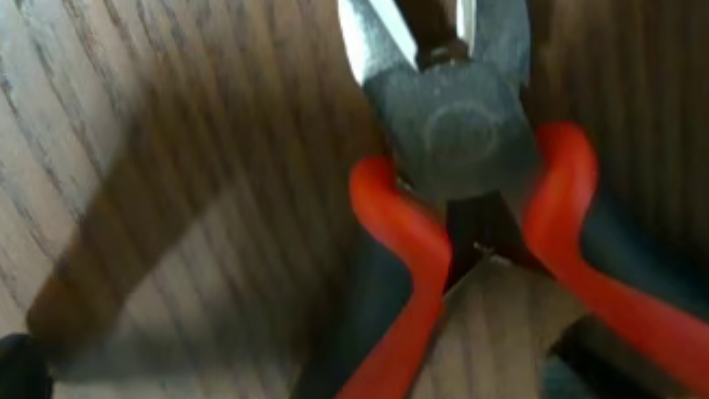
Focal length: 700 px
Query: i need the depth for the surface at (59, 290)
Report lengths in mm. Just the number.
Result: 91
Query: What's the spatial distance between the surface at (59, 290) and the surface at (220, 29)? Report lengths in mm. Just the number.
Result: 44
Query: Work out how far the surface at (565, 367) is from the camera's viewpoint. Report lengths in mm. Just the number.
Result: 92
Query: Which of these two is further from the camera: the surface at (580, 305), the surface at (531, 31)?
Result: surface at (580, 305)
